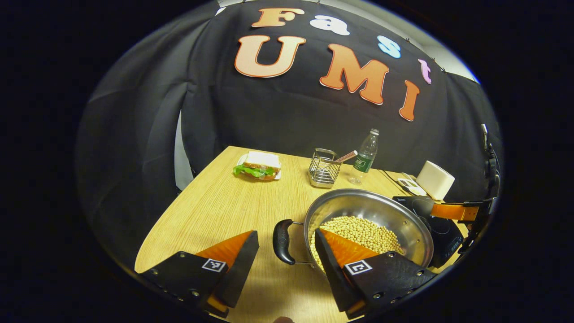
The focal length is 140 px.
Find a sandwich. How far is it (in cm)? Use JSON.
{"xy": [260, 166], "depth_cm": 38.8}
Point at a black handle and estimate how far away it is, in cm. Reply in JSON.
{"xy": [280, 231], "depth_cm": 15.2}
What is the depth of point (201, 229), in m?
0.195
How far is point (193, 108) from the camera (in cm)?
58.6
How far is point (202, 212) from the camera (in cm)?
23.3
